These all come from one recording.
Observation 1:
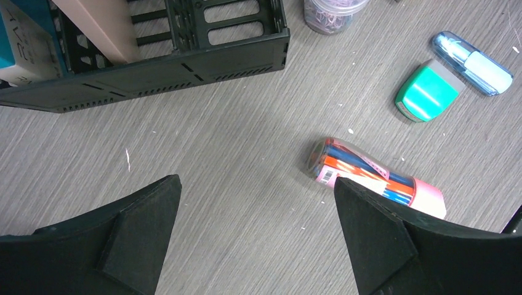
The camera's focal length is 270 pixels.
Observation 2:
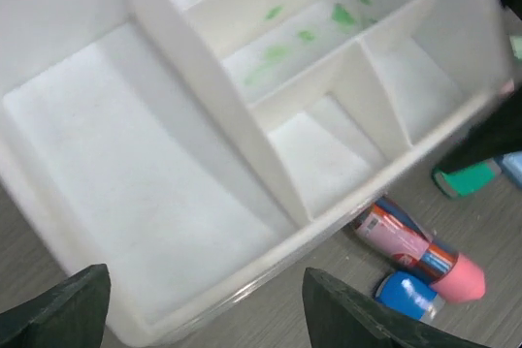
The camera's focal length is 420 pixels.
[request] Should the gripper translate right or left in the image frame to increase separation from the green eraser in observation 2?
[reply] left
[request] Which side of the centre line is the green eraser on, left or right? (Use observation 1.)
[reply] right
